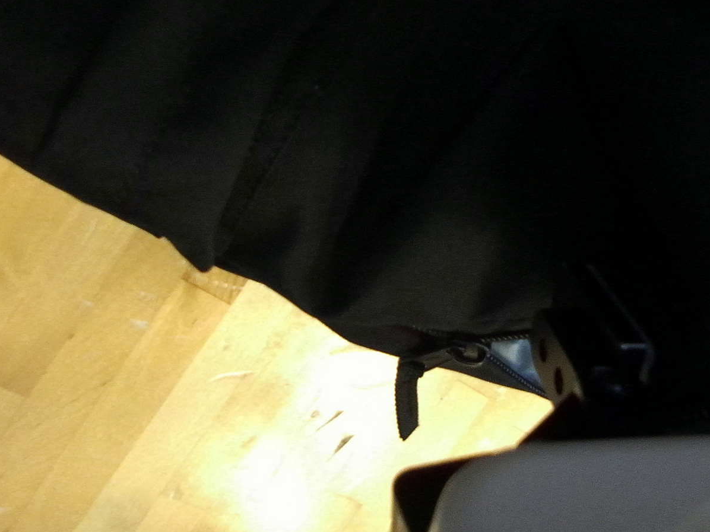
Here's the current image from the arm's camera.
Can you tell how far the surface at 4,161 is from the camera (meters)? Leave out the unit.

0.257

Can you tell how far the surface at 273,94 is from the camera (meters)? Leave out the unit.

0.192

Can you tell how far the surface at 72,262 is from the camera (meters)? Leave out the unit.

0.279

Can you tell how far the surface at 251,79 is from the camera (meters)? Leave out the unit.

0.192

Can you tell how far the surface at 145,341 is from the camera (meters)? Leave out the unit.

0.302

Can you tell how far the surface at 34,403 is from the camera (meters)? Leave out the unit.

0.295

